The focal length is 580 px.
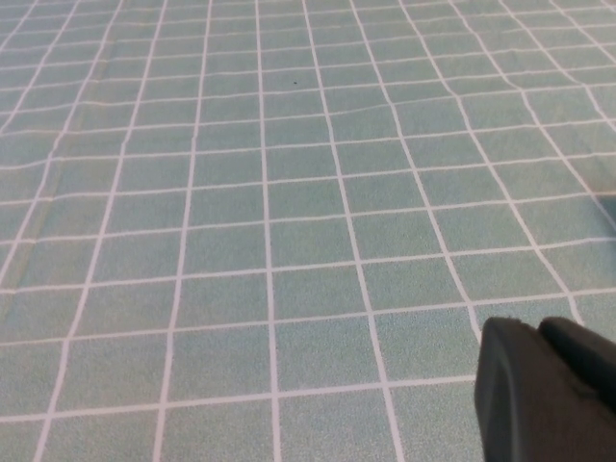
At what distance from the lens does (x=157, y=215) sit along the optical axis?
1.146ft

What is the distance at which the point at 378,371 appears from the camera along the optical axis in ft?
0.84

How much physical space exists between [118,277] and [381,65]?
0.29m

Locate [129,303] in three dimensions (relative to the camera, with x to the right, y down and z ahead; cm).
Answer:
(-8.8, 3.0, 29.6)

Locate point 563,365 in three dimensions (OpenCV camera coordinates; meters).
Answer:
(0.040, 0.019, 0.090)

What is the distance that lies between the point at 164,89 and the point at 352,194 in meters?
0.21

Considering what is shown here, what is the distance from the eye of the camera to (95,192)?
37.0cm

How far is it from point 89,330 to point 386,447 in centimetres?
15.0

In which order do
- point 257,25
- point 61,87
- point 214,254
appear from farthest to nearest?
point 257,25 > point 61,87 > point 214,254

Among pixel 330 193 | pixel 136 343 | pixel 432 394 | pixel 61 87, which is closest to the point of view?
pixel 432 394

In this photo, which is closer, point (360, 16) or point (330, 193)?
point (330, 193)

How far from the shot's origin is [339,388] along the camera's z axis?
0.25 meters

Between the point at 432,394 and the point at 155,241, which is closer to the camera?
the point at 432,394

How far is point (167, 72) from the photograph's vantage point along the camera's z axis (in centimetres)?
49.4

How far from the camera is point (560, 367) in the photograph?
89 mm

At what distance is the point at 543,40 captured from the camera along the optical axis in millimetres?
498

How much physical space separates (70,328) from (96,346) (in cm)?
1.9

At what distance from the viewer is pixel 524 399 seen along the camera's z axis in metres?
0.08

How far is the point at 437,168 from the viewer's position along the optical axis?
1.210ft

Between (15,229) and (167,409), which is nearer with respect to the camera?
(167,409)

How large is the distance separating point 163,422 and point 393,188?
0.633ft

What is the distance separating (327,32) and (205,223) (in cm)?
28.0

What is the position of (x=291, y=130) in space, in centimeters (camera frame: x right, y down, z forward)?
(-0.9, -8.1, 41.4)
